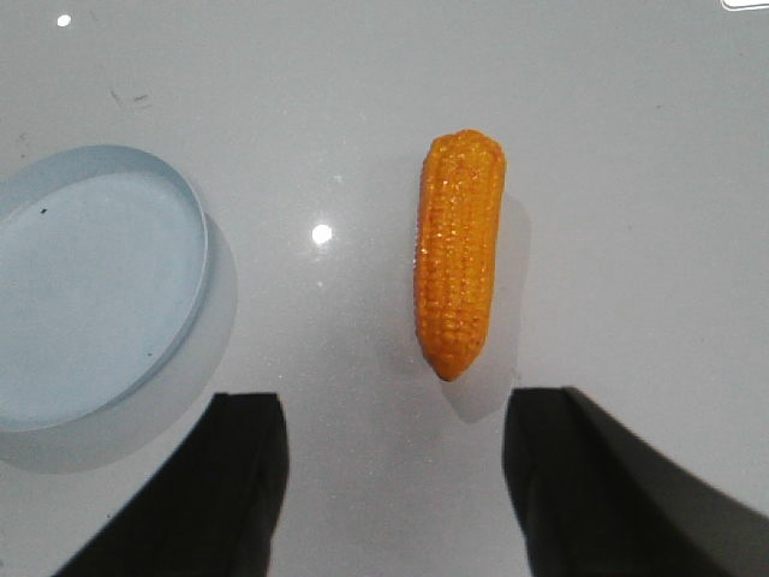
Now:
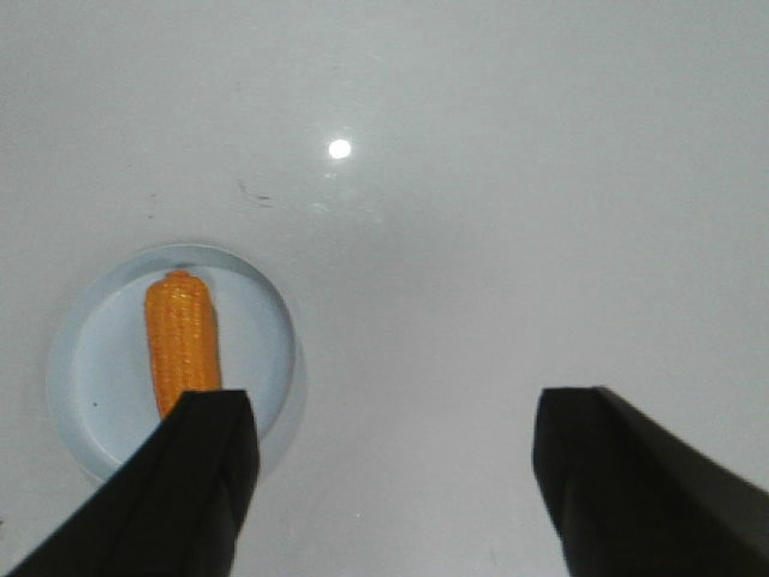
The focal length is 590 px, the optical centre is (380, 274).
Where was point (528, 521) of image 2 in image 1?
[538, 316]
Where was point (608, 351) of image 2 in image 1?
[571, 110]
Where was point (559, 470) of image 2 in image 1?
on the gripper
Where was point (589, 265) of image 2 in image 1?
[518, 38]
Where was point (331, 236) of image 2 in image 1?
[223, 110]
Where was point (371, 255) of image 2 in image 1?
[273, 112]
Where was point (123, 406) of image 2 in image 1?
[17, 352]
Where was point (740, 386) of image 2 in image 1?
[742, 90]
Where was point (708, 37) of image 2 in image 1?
out of view
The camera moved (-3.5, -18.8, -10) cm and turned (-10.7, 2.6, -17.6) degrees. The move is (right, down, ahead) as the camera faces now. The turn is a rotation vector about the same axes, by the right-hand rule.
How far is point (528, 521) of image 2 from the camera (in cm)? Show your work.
Match in image 1: (538, 316)
Lens distortion: small
Corrected for the turn = (538, 316) rotated by (10.7, -2.6, 17.6) degrees = (506, 249)
Disparity in y = 249 − 521 = -272 px
Pixels from centre = 249 − 274 = -25 px
Depth = (focal length × move down − pixels from centre × move ahead) ÷ disparity = (590 × (-18.8) − (-25) × (-10)) ÷ (-272) = (-11092 − 250) ÷ (-272) = -11342 ÷ (-272) = 41.7 cm
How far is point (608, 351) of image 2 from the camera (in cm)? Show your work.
Match in image 1: (571, 110)
Lens distortion: small
Corrected for the turn = (571, 110) rotated by (10.7, -2.6, 17.6) degrees = (613, 56)
Disparity in y = 56 − 351 = -295 px
Pixels from centre = 56 − 274 = -218 px
Depth = (focal length × move down − pixels from centre × move ahead) ÷ disparity = (590 × (-18.8) − (-218) × (-10)) ÷ (-295) = (-11092 − 2180) ÷ (-295) = -13272 ÷ (-295) = 45.0 cm
